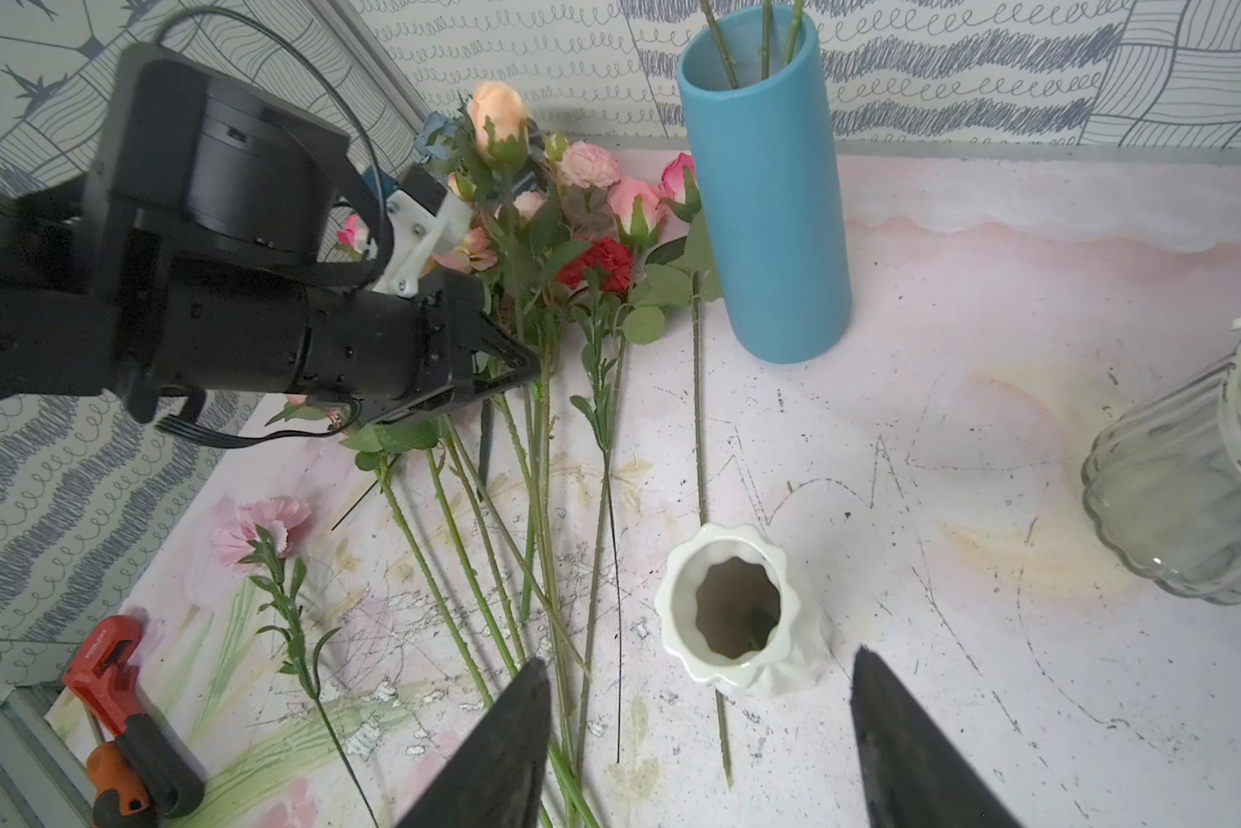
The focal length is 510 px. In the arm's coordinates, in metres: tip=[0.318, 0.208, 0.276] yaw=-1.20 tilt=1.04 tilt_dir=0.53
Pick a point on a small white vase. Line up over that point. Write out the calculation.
Small white vase: at (785, 666)
Going straight down, the gripper lands at: (807, 716)
Offset right in the image: about 0.006 m (as if seen from straight overhead; perspective puts the point's pixel left of the landing spot)
Offset up in the image: about 0.010 m
Image right, in the arm's axes = (cos(yaw), sin(yaw)) = (cos(-1.20), sin(-1.20)) = (0.362, -0.932)
Image up, in the arm's axes = (-sin(yaw), cos(yaw)) = (0.932, 0.362)
Move = offset right * image right + offset up * image up = 0.006 * (0.362, -0.932) + 0.010 * (0.932, 0.362) = (0.011, -0.002) m
Target = tip + move = (0.318, 0.208) + (0.011, -0.002) = (0.329, 0.206) m
Length of the move = sqrt(0.011^2 + (-0.002)^2) = 0.011 m
Lined up to begin with (within 0.02 m)? 0.011 < 0.02, so yes
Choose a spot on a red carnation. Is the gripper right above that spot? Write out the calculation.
Red carnation: at (607, 254)
Going straight down, the gripper lands at: (807, 716)
Offset right in the image: about -0.134 m
Offset up in the image: about 0.324 m
Image right, in the arm's axes = (cos(yaw), sin(yaw)) = (cos(-1.20), sin(-1.20)) = (0.362, -0.932)
Image up, in the arm's axes = (-sin(yaw), cos(yaw)) = (0.932, 0.362)
Move = offset right * image right + offset up * image up = -0.134 * (0.362, -0.932) + 0.324 * (0.932, 0.362) = (0.253, 0.242) m
Target = tip + move = (0.318, 0.208) + (0.253, 0.242) = (0.571, 0.450) m
Length of the move = sqrt(0.253^2 + 0.242^2) = 0.350 m
Lined up (within 0.02 m)? 0.350 >= 0.02, so no
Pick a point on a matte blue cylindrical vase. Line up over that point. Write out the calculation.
Matte blue cylindrical vase: at (759, 130)
Going straight down, the gripper lands at: (807, 716)
Offset right in the image: about 0.017 m (as if seen from straight overhead; perspective puts the point's pixel left of the landing spot)
Offset up in the image: about 0.227 m
Image right, in the arm's axes = (cos(yaw), sin(yaw)) = (cos(-1.20), sin(-1.20)) = (0.362, -0.932)
Image up, in the arm's axes = (-sin(yaw), cos(yaw)) = (0.932, 0.362)
Move = offset right * image right + offset up * image up = 0.017 * (0.362, -0.932) + 0.227 * (0.932, 0.362) = (0.218, 0.066) m
Target = tip + move = (0.318, 0.208) + (0.218, 0.066) = (0.536, 0.274) m
Length of the move = sqrt(0.218^2 + 0.066^2) = 0.228 m
Lined up to begin with (within 0.02 m)? 0.228 >= 0.02, so no
